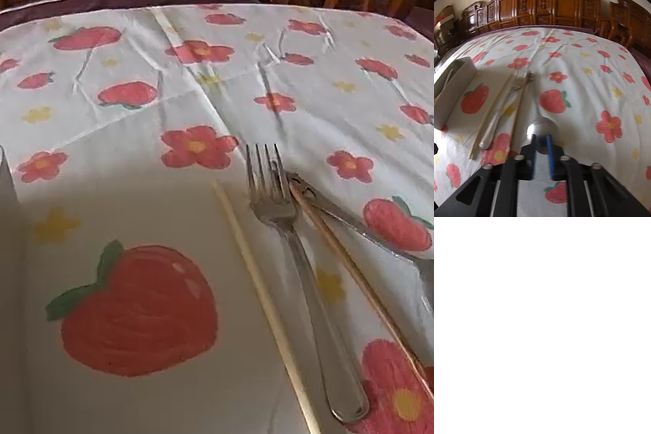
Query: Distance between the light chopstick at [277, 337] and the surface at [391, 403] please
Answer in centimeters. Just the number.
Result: 6.4
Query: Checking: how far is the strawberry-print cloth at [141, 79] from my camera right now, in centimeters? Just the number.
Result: 38.9
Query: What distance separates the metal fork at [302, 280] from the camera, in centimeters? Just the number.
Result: 23.1
